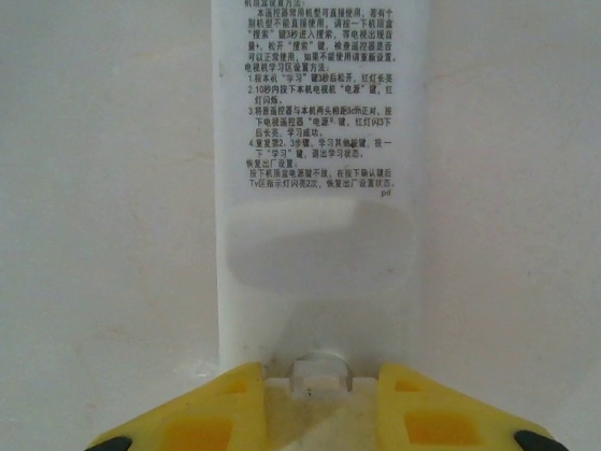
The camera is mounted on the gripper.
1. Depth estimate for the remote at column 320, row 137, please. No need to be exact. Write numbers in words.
Eight centimetres.
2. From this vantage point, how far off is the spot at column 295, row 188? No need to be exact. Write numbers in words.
Eight centimetres.
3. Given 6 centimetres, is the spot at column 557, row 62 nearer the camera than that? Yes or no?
No.
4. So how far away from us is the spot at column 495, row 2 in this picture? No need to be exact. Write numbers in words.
Ten centimetres.
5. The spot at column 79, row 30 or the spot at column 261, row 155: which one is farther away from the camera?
The spot at column 79, row 30.
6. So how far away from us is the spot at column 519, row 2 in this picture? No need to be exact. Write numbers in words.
Ten centimetres.
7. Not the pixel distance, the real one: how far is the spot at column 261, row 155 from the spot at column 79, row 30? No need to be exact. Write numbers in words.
Six centimetres.
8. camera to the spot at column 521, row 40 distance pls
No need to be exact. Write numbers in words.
Eleven centimetres.
